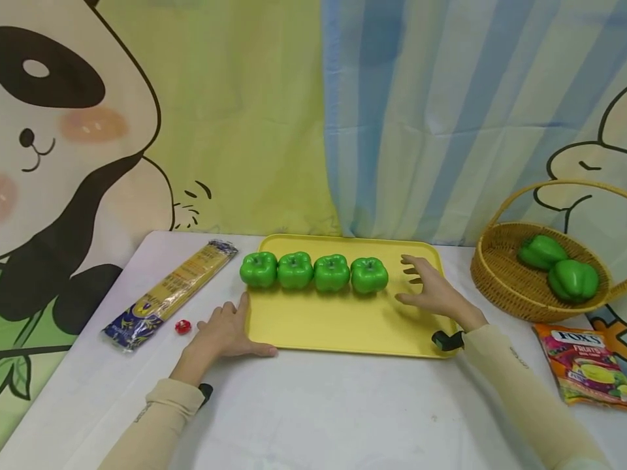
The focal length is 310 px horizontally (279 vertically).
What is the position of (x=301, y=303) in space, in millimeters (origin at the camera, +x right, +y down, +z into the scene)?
(-25, 158, 633)

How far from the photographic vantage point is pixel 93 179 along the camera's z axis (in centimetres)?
59.2

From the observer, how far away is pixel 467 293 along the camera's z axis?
2.116 ft

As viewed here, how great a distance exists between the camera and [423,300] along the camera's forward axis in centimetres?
52.2

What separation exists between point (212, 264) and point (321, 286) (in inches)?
10.14

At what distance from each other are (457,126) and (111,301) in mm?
772

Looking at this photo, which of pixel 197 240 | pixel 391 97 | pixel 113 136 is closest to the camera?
pixel 391 97

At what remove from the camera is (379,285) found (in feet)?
1.93

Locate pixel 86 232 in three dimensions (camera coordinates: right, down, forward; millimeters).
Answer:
(-427, -5, 599)

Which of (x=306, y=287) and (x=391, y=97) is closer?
(x=391, y=97)

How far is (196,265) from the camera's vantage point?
0.68 m

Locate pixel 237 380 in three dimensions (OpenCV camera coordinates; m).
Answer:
(-0.130, 0.278, 0.530)

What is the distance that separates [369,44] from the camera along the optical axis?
44.4cm

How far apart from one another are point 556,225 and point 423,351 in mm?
476

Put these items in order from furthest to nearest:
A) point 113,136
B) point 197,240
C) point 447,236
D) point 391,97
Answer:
point 197,240
point 447,236
point 113,136
point 391,97

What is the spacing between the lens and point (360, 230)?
2.407 feet

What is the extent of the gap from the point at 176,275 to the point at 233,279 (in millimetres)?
115

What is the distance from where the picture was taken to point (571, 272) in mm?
601

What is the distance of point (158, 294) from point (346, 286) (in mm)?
379

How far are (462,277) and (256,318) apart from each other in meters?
0.46

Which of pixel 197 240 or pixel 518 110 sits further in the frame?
pixel 197 240

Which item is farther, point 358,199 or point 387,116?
point 358,199

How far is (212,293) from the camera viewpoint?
64.9cm
